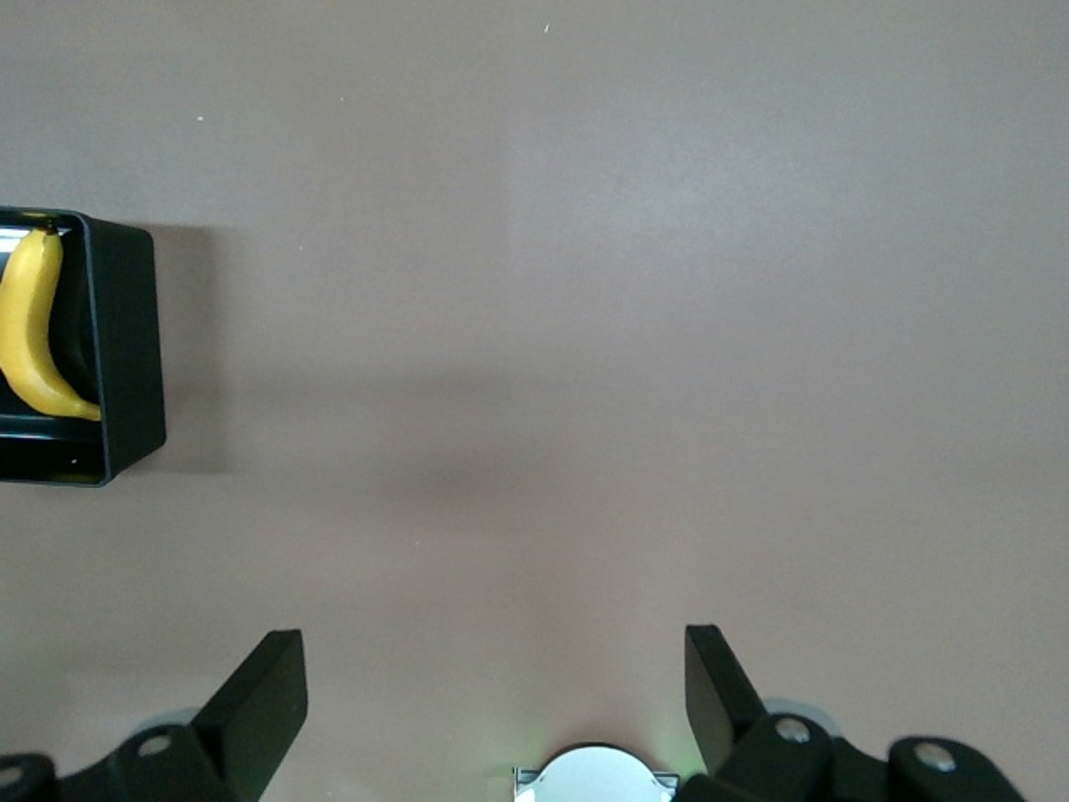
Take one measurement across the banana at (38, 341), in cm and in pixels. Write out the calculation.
Actual size ≈ 16.3 cm
Edge pixels: (16, 246), (56, 415)
Size in pixels = √((56 - 16)² + (415 - 246)²) = 174 px
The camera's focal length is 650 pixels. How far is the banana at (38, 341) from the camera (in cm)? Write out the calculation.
Depth = focal length · actual size / size in pixels = 650 · 16.3 / 174 = 60.9 cm
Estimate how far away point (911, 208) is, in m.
0.59
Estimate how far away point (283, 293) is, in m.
0.64
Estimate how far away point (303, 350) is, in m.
0.65
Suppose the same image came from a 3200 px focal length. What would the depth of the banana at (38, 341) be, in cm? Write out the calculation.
Depth = focal length · actual size / size in pixels = 3200 · 16.3 / 174 = 299.8 cm
